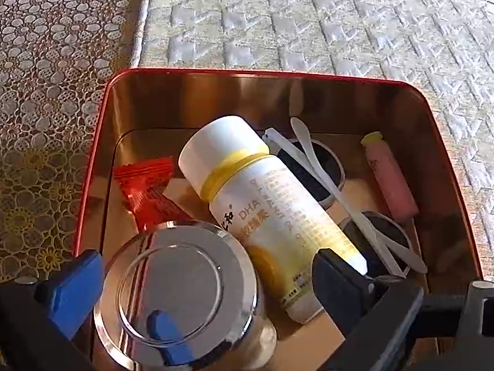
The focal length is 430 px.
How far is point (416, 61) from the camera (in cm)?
33.8
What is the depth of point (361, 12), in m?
0.37
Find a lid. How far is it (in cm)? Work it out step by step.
Location: (221, 148)
Edges: (187, 179), (251, 128)
Span in the image = √((251 − 187)² + (179 − 128)²) = 82 px
True span ≈ 4.3 cm
Distance from the camera = focal length × true span / span in the image = 430 × 4.3 / 82 = 22.5 cm
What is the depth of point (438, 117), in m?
0.30
